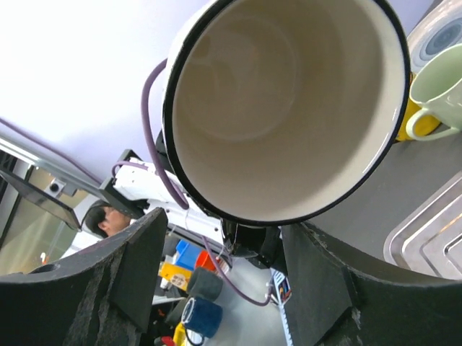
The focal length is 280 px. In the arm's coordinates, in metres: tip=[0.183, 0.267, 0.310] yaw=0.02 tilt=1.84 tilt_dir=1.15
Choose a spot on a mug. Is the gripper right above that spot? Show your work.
Mug: pixel (437, 86)
Spot straight below the gripper: right of the picture
Gap right in the picture ≈ 0.211 m, after correcting for the viewing angle (in raw pixels, the point is left of the landing spot)
Gap up in the picture ≈ 0.287 m
Picture right, in the arm's axes = (cos(yaw), sin(yaw)) = (cos(0.02), sin(0.02)) = (1.000, 0.020)
Picture up, in the arm's axes = (-sin(yaw), cos(yaw)) = (-0.020, 1.000)
Move = gap right × picture right + gap up × picture up = 0.211 × (1.000, 0.020) + 0.287 × (-0.020, 1.000) = (0.205, 0.291) m
New position = tip + move = (0.183, 0.267) + (0.205, 0.291) = (0.388, 0.558) m
Distance to move = √(0.205² + 0.291²) = 0.356 m
Lined up (within 0.02 m)? 0.356 ≥ 0.02, so no
